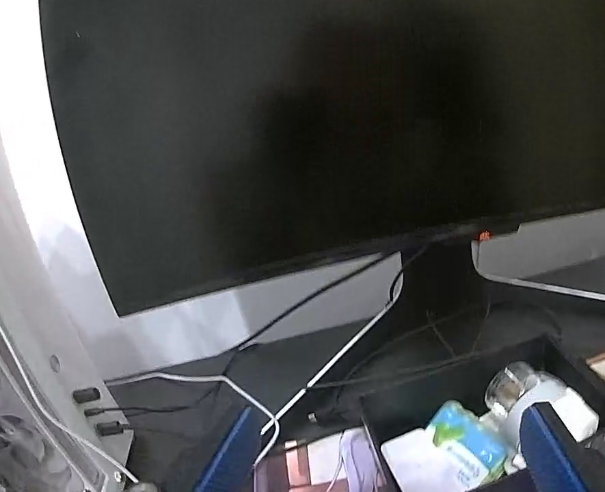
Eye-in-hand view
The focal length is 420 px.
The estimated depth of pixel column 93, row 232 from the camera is 302 mm.
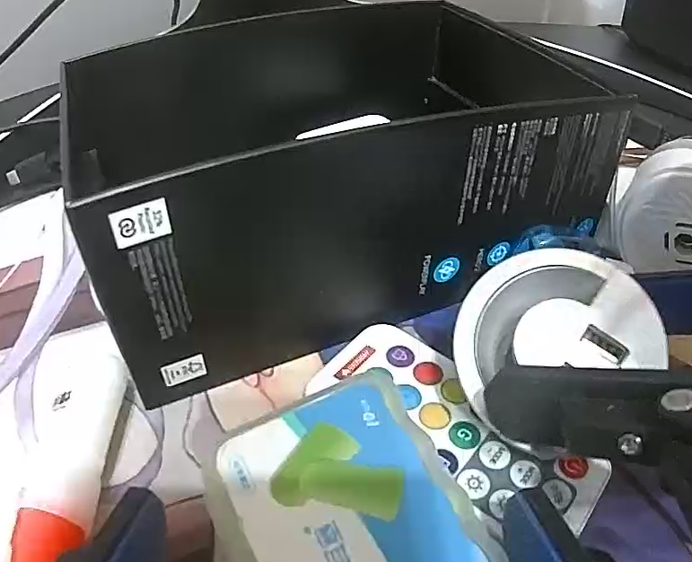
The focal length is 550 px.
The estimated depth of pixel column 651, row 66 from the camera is 440 mm.
